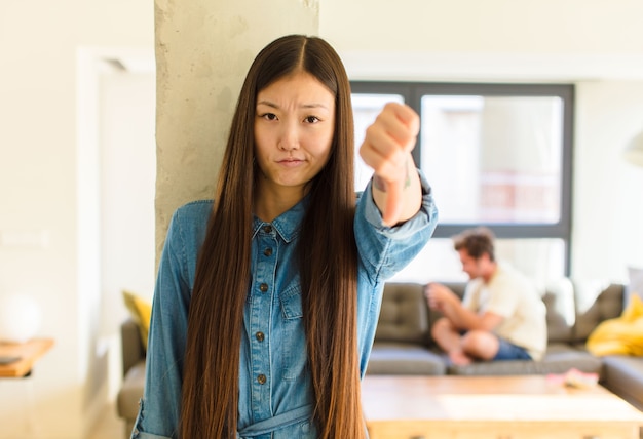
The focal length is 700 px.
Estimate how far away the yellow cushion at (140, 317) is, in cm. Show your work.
Endpoints: (122, 290), (146, 348)
Real span ≈ 35.1 cm
Apparent span = √((146 - 122)² + (348 - 290)²) = 63 px
Depth = focal length · real span / apparent span = 700 · 35.1 / 63 = 390.0 cm
